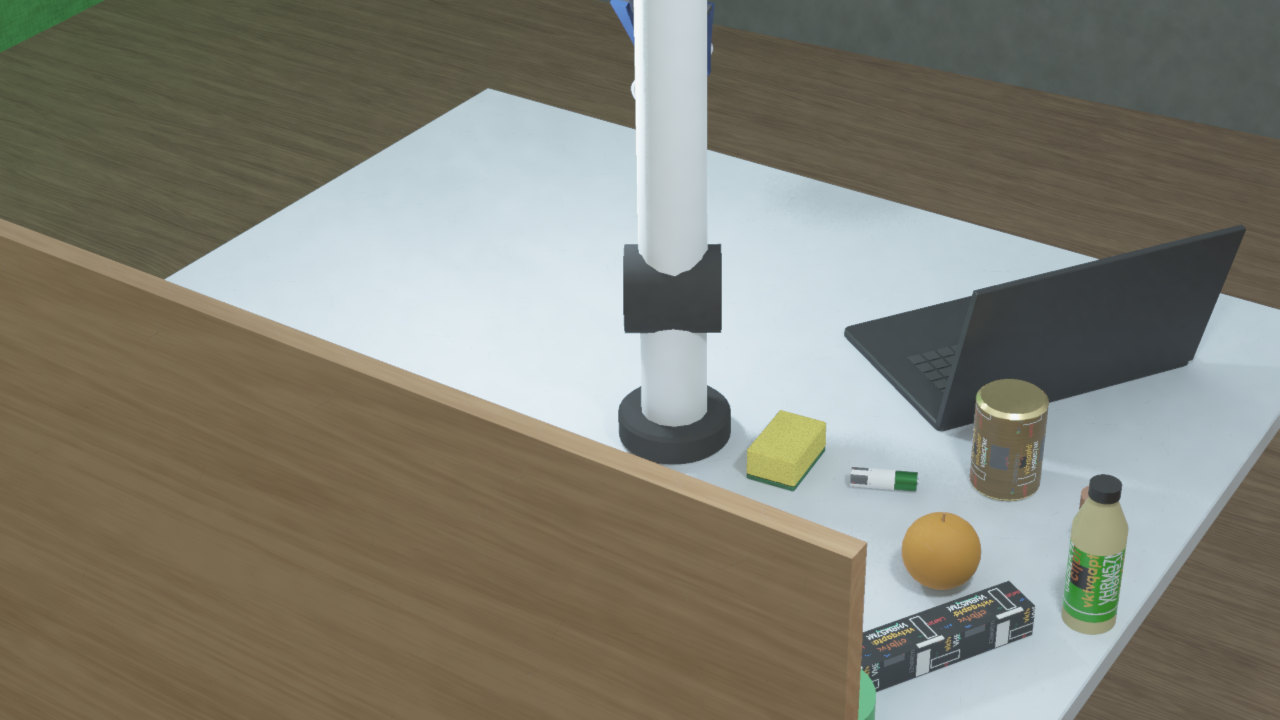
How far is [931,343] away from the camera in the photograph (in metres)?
2.36

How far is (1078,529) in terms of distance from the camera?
1885mm

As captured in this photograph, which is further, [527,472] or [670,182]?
[670,182]

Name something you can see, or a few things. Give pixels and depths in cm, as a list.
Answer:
- can [1008, 439]: 206.9 cm
- sponge [786, 450]: 213.3 cm

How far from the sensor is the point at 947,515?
1980mm

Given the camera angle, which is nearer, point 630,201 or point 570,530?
point 570,530

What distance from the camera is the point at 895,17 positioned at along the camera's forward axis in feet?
16.74

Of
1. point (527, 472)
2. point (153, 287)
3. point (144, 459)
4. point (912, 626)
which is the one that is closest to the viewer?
point (527, 472)

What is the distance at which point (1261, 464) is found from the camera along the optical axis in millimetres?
3647

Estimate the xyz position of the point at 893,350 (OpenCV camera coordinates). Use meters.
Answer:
(0.295, -0.011, 2.346)

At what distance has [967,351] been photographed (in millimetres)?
2133

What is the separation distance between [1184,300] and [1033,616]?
49.2 centimetres

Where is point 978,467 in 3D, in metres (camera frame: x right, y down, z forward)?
(0.354, 0.112, 2.110)

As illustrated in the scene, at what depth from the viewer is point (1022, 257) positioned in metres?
2.55

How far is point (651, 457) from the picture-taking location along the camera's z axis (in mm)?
2179

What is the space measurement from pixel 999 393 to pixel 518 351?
1.951 ft

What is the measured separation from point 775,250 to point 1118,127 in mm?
2476

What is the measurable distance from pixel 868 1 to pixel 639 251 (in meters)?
3.17
